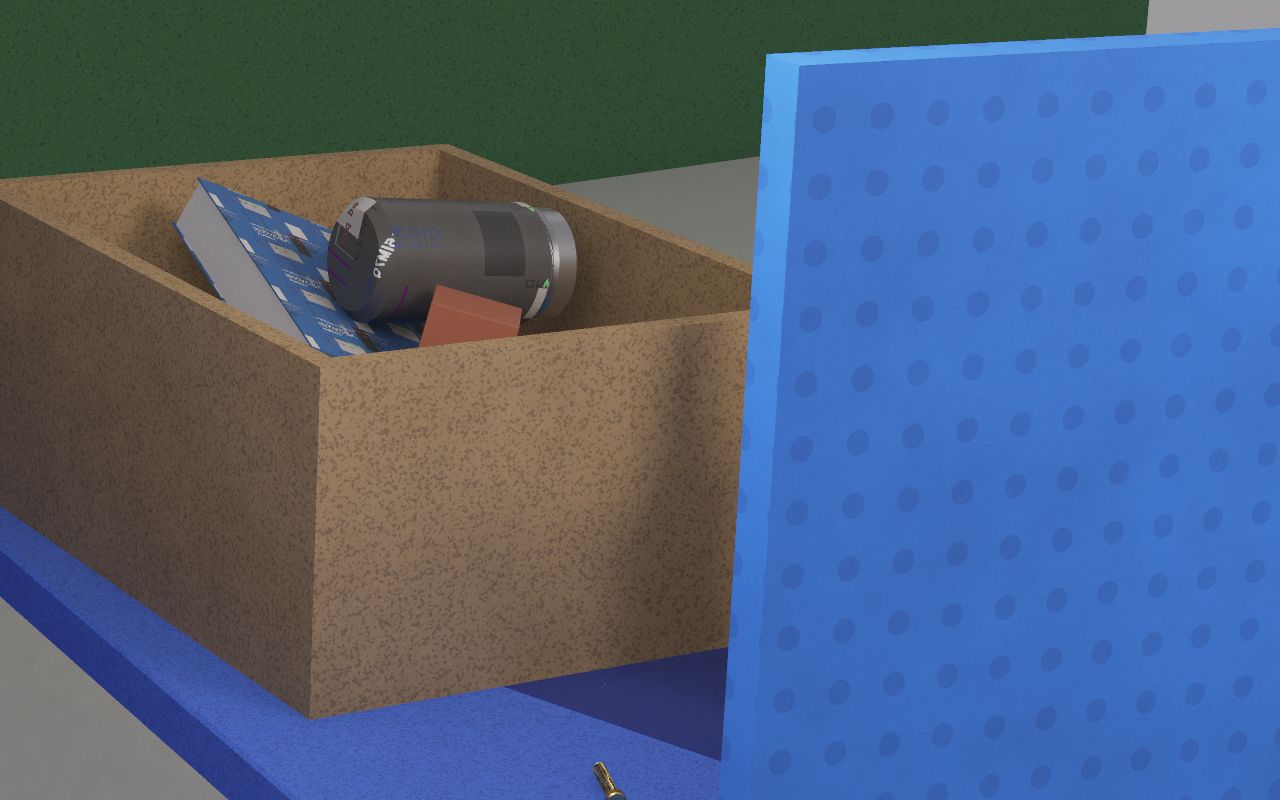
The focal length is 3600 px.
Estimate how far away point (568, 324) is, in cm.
198.9
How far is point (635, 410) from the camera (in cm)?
172.7
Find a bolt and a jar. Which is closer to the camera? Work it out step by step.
Bolt: at (607, 783), depth ≈ 159.6 cm
Jar: at (449, 251), depth ≈ 185.8 cm
Compare the depths: 159.6 < 185.8
Closer: bolt
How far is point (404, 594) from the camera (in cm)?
168.1
